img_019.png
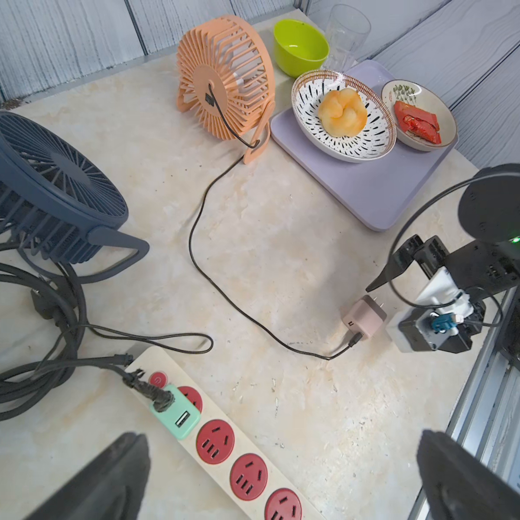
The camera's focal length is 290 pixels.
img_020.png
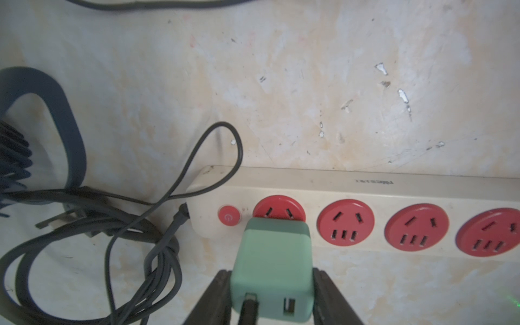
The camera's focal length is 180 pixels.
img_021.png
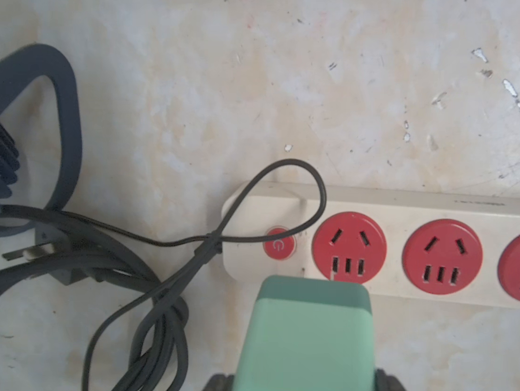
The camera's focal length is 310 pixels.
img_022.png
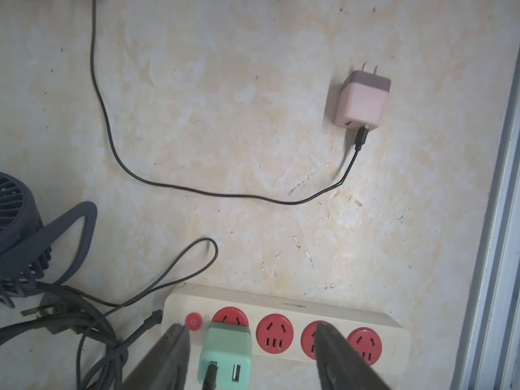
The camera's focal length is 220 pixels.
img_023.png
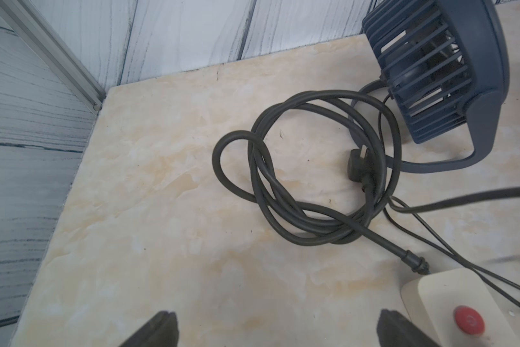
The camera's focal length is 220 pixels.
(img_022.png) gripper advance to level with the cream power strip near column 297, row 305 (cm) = 9.7
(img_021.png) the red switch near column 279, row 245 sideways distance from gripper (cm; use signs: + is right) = -0.7
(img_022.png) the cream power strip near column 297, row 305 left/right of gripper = right
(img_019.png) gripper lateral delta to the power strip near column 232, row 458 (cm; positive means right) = -4.0
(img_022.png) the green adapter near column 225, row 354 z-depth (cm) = 16.5
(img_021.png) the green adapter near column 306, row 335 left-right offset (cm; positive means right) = 0.4
